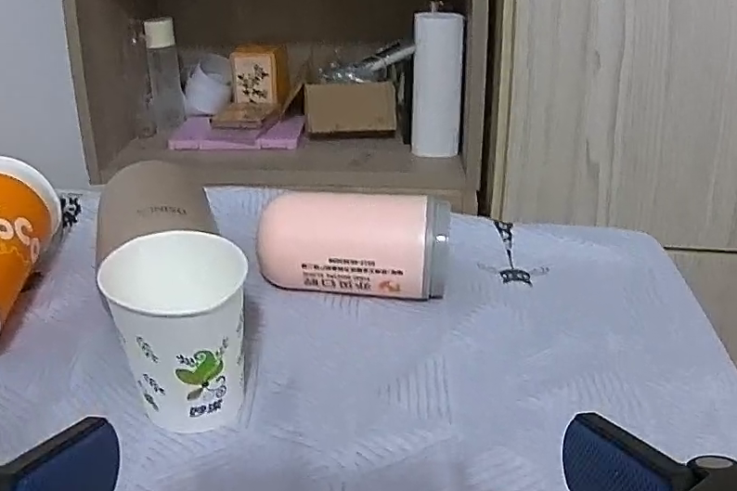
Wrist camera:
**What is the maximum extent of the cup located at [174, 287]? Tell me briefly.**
Best guess, 3.9 in.

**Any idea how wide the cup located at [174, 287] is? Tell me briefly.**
Around 2.2 in, I'd say.

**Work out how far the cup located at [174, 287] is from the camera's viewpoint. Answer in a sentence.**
It's roughly 13.0 in from the lens.

